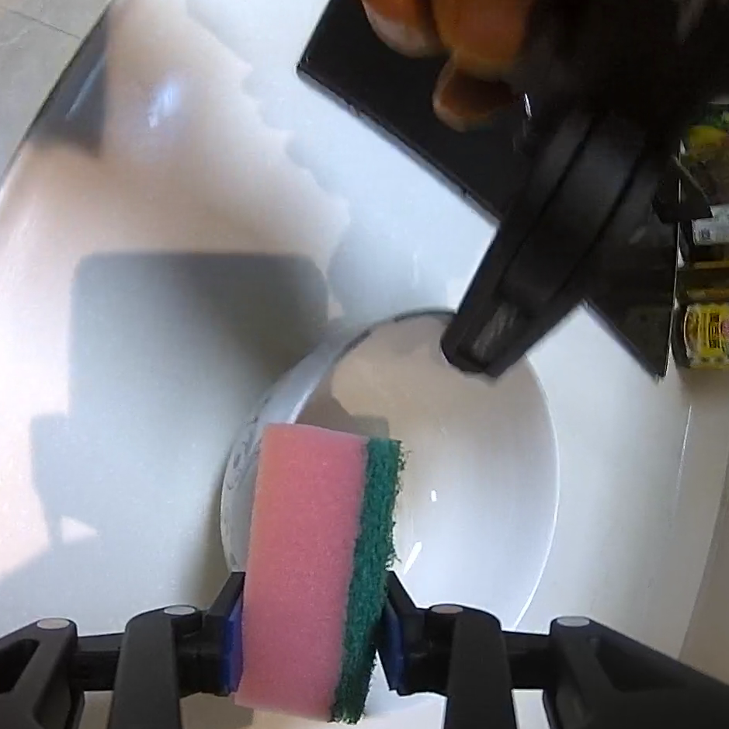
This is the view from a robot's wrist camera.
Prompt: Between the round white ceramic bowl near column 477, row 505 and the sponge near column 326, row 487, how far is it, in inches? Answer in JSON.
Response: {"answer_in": 6.5}

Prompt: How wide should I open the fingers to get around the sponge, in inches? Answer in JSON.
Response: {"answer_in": 1.1}

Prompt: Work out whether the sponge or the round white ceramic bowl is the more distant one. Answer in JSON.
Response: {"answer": "round white ceramic bowl"}

